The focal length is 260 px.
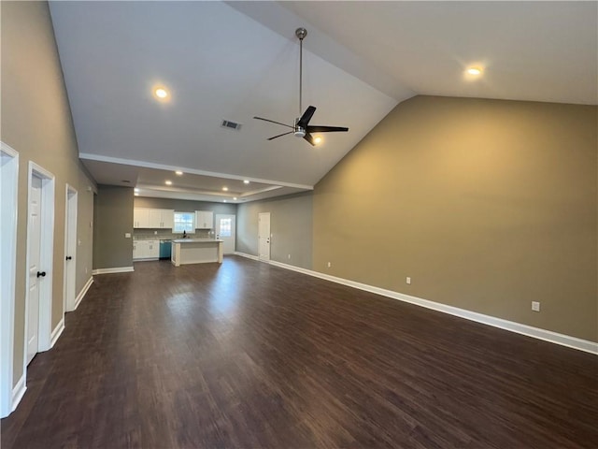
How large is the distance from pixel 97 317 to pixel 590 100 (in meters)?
7.17

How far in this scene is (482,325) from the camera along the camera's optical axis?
12.8ft

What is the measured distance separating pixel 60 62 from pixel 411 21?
4.07 metres

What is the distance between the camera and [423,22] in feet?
8.24

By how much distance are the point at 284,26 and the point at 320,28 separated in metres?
0.45

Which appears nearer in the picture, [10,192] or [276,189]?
[10,192]

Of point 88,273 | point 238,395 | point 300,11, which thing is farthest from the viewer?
point 88,273

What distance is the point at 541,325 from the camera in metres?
3.50

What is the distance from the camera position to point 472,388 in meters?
2.38

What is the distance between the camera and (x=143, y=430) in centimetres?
180

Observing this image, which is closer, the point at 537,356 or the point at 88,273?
the point at 537,356

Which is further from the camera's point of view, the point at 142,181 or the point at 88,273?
the point at 142,181

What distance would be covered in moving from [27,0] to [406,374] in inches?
188

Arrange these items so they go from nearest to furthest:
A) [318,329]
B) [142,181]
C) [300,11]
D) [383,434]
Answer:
[383,434] → [300,11] → [318,329] → [142,181]

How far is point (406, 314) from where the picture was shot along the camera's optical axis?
14.2ft

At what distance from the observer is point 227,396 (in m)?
2.20

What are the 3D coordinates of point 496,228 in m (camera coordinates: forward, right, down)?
(3.90, 2.97, 0.06)

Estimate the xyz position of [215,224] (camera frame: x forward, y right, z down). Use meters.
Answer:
(12.16, -3.92, -0.02)

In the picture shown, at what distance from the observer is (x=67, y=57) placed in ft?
10.4

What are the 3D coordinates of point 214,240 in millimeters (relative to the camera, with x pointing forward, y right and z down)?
(9688, -3160, 611)

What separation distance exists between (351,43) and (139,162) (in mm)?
4389

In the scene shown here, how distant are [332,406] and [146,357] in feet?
6.74

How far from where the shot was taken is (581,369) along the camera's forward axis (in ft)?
9.07
